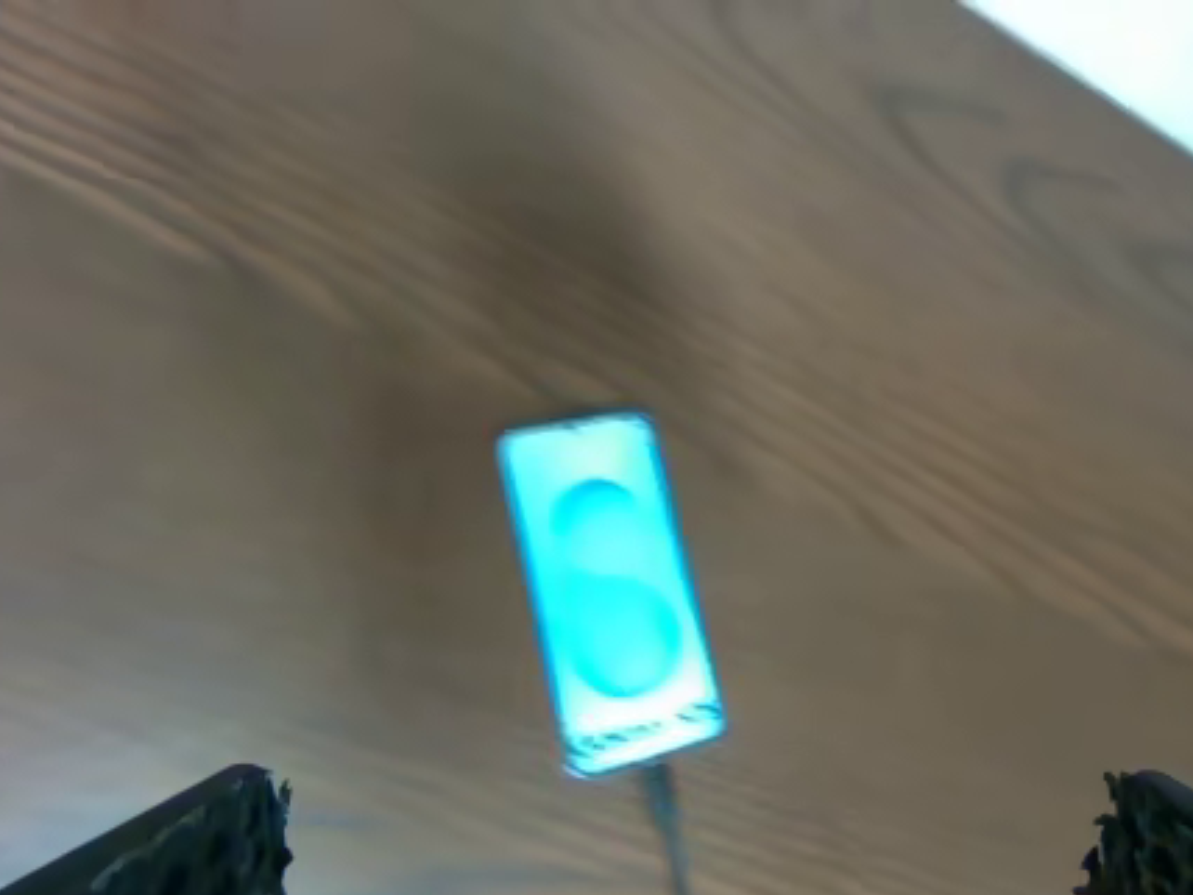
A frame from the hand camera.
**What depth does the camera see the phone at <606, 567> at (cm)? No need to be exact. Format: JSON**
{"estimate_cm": 39}

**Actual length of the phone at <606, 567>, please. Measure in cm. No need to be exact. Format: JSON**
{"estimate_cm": 15}

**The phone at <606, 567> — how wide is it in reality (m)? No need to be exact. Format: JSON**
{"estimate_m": 0.07}

